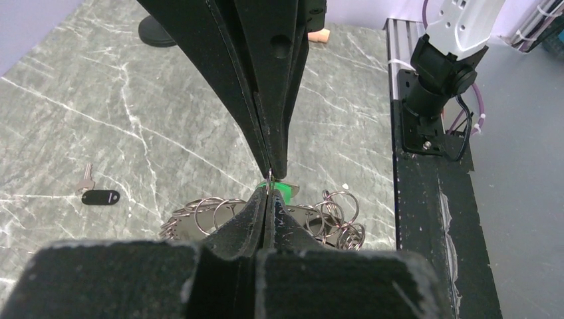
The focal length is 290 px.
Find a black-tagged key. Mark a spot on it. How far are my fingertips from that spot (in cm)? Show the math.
Where the fingertips would meet: at (269, 195), depth ≈ 14.9 cm
Black-tagged key: at (104, 197), depth ≈ 39.5 cm
Forward = object depth - fingertip depth = 39.5 - 14.9 = 24.6 cm
Right of the fingertips ≈ -23.9 cm
Down from the fingertips ≈ 3.3 cm
Straight-line distance = sqrt(forward^2 + right^2 + down^2) = sqrt(24.6^2 + (-23.9)^2 + 3.3^2) = 34.5 cm
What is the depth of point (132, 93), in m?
0.51
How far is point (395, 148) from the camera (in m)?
0.47
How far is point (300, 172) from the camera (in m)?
0.44
